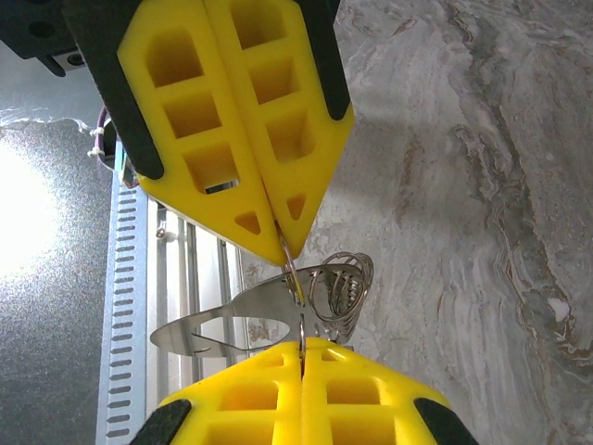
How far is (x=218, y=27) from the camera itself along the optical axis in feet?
0.244

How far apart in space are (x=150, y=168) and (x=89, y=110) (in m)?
0.440

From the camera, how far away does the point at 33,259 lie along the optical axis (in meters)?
0.356

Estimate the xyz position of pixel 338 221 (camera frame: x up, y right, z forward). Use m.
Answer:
(0.002, 0.042, 0.376)

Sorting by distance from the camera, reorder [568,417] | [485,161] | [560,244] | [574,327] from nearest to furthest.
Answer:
[568,417] < [574,327] < [560,244] < [485,161]

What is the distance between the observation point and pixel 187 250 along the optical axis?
36.1 cm

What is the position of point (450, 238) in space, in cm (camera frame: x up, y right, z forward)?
(-1.6, 15.6, 36.8)

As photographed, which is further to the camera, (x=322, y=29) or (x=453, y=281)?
(x=453, y=281)

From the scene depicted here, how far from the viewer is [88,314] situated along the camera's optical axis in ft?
1.093

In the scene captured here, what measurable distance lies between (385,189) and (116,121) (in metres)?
0.347

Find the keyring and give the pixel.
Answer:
(232,321)

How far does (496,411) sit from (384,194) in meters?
0.221

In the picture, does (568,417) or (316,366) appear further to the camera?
(568,417)

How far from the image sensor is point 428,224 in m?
0.374

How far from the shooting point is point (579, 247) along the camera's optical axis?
36.3 cm

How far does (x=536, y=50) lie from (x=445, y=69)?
0.137 meters

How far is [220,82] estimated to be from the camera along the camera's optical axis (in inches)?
2.99

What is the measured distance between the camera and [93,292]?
34.2 cm
